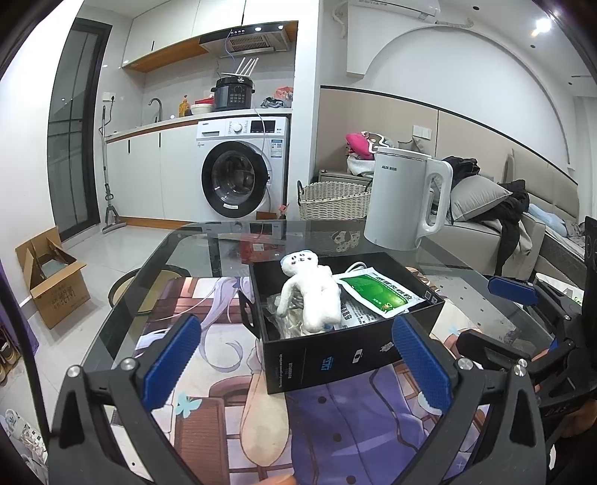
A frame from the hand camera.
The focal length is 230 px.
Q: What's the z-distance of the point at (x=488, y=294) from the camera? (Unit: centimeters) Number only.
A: 32.2
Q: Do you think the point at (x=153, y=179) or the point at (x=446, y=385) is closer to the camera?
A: point at (x=446, y=385)
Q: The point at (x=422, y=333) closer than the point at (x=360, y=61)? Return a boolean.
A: True
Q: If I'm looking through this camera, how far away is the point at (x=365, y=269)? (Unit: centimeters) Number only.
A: 26.9
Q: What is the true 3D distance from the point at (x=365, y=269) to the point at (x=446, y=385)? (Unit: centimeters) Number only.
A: 21.7
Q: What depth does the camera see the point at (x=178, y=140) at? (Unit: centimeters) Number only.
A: 137.5
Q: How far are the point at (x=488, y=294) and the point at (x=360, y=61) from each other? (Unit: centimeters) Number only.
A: 190.3
